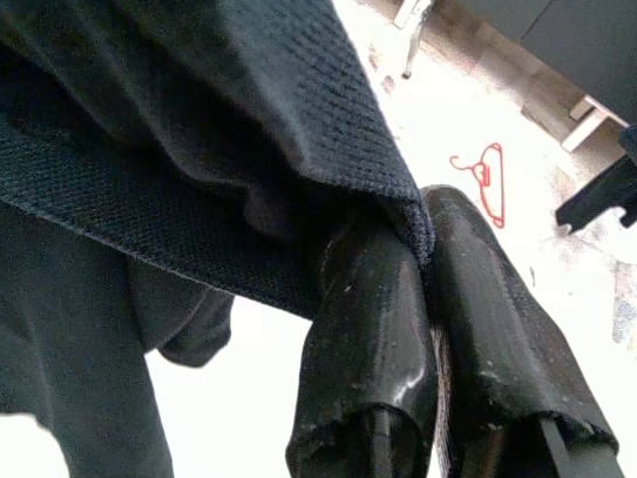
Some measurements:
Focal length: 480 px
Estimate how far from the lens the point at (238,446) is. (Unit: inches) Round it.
28 in.
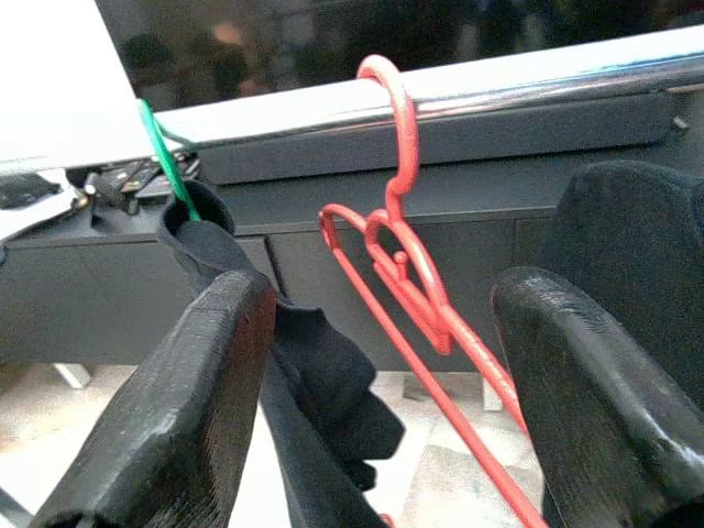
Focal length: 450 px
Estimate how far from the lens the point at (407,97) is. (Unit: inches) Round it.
6 in.
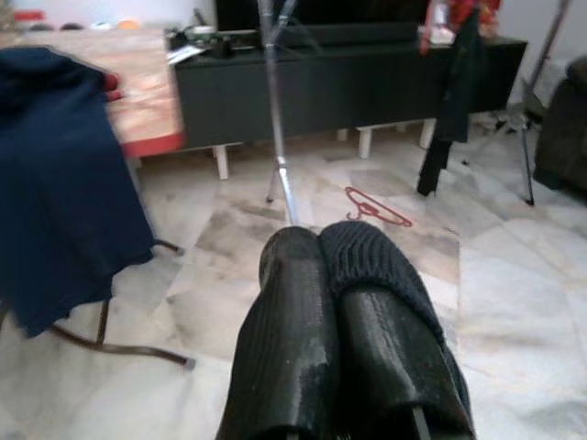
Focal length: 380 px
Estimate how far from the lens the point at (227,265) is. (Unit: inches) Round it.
49 in.
